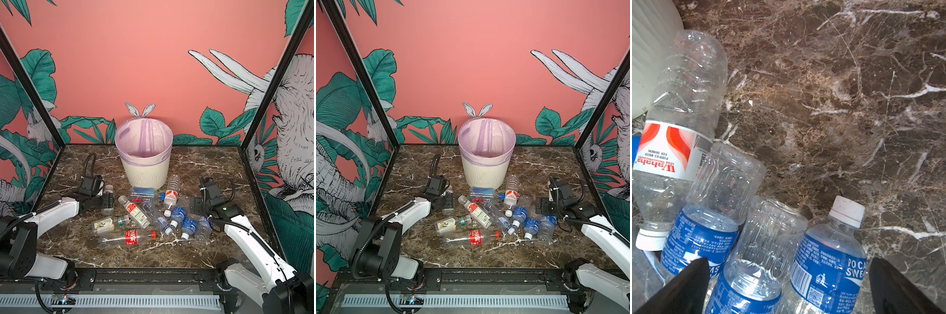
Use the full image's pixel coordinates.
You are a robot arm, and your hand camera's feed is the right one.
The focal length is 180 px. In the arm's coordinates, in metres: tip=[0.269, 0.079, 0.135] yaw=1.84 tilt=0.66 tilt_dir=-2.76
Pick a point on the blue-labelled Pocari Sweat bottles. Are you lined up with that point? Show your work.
Blue-labelled Pocari Sweat bottles: at (828, 266)
Going straight down, the gripper lands at: (792, 240)
Gap right in the picture ≈ 0.030 m
Gap up in the picture ≈ -0.019 m
Picture right, in the arm's axes = (cos(yaw), sin(yaw)) = (cos(1.84), sin(1.84)) = (-0.266, 0.964)
Picture up, in the arm's axes = (-sin(yaw), cos(yaw)) = (-0.964, -0.266)
Move = gap right × picture right + gap up × picture up = 0.030 × (-0.266, 0.964) + (-0.019) × (-0.964, -0.266) = (0.010, 0.034) m
Target = tip + move = (0.269, 0.079) + (0.010, 0.034) = (0.279, 0.113) m
Length of the move = √(0.010² + 0.034²) = 0.035 m
Lined up (within 0.02 m)? 0.035 ≥ 0.02, so no
